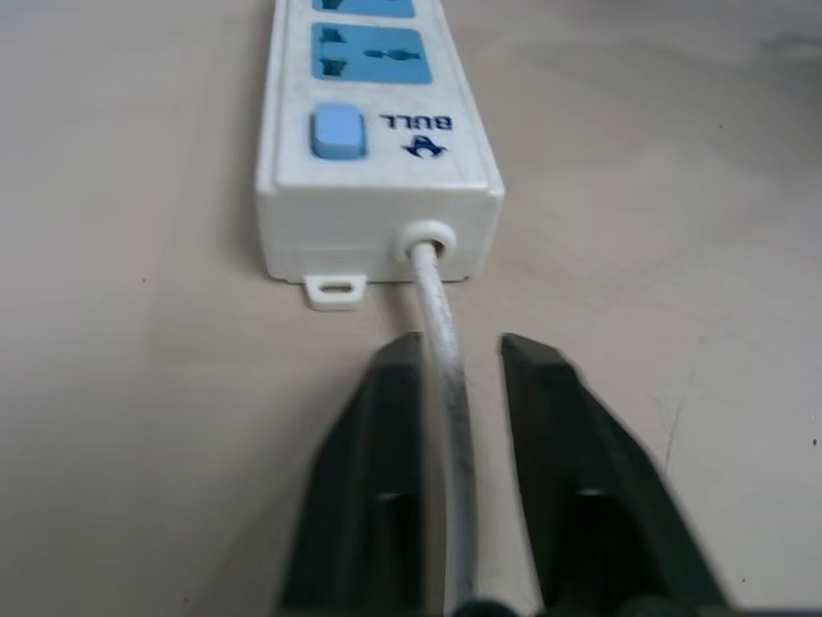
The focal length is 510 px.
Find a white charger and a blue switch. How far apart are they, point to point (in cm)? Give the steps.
White charger: pixel (375, 163), depth ~ 11.3 cm
Blue switch: pixel (338, 127), depth ~ 11.5 cm
Difference across the image ~ 1.2 cm
Depth difference = 11.5 - 11.3 = 0.2 cm
Distance = sqrt(difference across the image**2 + depth difference**2) = sqrt(1.2**2 + 0.2**2) = 1.2 cm
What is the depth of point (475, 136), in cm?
12.5
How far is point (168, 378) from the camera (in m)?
0.11
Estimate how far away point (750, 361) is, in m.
0.14
